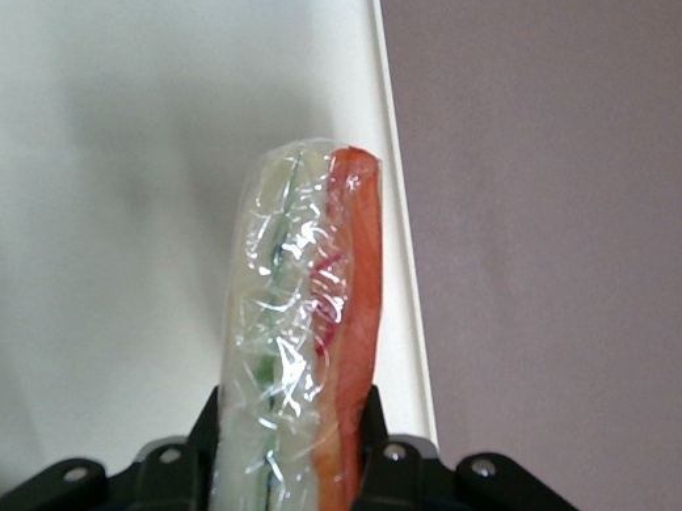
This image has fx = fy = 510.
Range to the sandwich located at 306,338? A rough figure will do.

It's about 6in away.

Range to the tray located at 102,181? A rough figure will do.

It's about 10in away.

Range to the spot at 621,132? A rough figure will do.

It's about 10in away.

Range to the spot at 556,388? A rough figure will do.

It's about 11in away.

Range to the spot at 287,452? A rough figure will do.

It's about 5in away.

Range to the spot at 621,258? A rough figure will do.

It's about 11in away.

